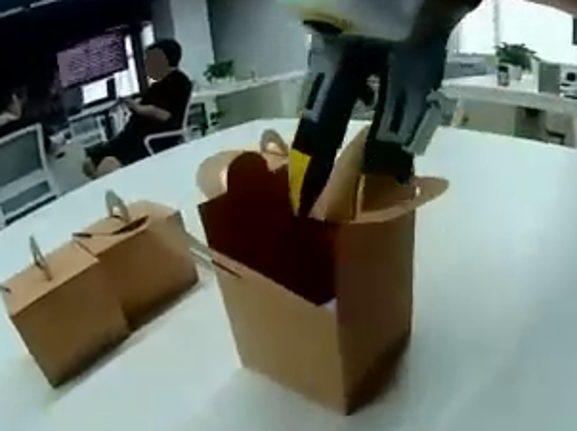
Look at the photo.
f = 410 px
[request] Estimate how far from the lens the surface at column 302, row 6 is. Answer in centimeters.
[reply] 19.2 cm
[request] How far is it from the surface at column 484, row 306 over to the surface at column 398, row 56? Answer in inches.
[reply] 8.6 in
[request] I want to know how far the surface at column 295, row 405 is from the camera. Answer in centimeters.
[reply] 24.7 cm
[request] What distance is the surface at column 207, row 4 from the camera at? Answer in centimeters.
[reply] 572.4 cm
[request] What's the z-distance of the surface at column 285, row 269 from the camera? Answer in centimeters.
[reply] 30.7 cm
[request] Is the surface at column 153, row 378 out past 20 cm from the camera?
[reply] yes
